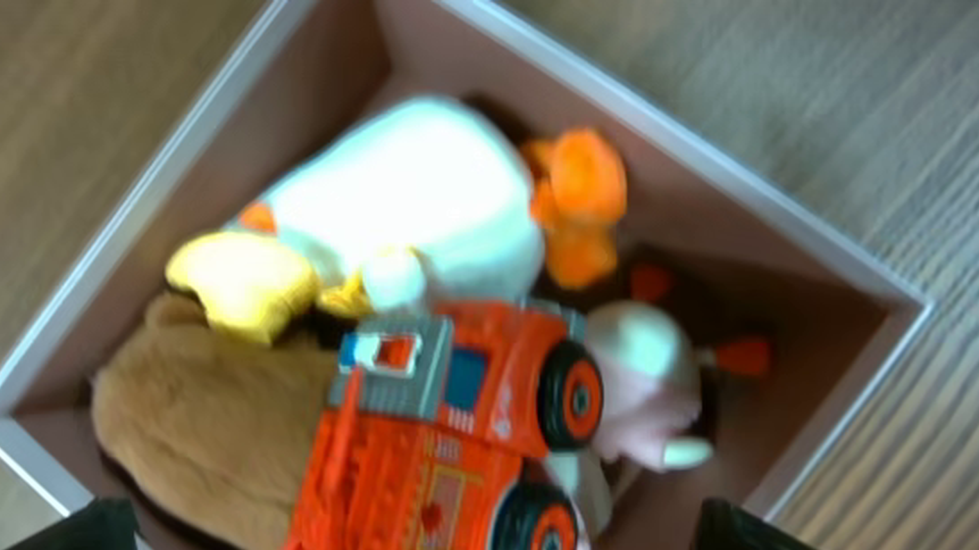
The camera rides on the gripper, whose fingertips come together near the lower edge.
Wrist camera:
side offset from the fingertips to the red toy truck at pixel (435,538): 5 mm to the right
gripper advance needed to reach the red toy truck at pixel (435,538): 33 mm
